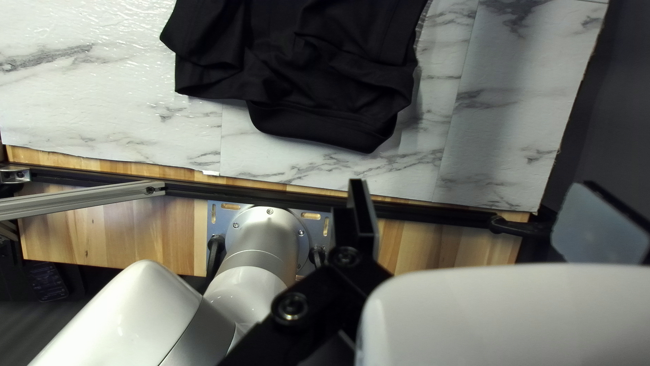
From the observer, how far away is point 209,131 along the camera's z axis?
0.491 m

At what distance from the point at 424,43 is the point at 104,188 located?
446 mm

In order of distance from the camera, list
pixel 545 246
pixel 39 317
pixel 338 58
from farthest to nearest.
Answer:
pixel 39 317 → pixel 545 246 → pixel 338 58

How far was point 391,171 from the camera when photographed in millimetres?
505

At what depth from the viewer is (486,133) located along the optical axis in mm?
485

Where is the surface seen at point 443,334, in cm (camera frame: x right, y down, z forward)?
(2.4, 2.8, 6.6)

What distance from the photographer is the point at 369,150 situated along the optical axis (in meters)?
0.466

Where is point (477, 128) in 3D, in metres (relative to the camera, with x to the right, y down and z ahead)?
(0.220, -0.076, 0.484)

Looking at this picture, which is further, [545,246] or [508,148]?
[545,246]

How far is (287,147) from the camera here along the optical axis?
49.6cm

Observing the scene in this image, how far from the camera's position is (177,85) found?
450 millimetres

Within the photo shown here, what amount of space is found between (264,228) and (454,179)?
10.81 inches

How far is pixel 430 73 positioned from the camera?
1.518 ft

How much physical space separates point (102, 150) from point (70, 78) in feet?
0.327

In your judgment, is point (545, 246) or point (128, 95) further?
point (545, 246)

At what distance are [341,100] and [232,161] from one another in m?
0.175

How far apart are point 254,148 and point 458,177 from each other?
0.290 metres

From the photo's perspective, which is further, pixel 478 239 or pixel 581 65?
pixel 478 239

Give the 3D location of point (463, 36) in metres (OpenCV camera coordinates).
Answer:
(0.187, -0.187, 0.448)

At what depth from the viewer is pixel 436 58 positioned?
457 mm

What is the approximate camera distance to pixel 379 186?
512 millimetres

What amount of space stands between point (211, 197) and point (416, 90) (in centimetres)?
32.0

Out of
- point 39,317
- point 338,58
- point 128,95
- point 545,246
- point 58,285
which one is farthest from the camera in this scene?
point 39,317
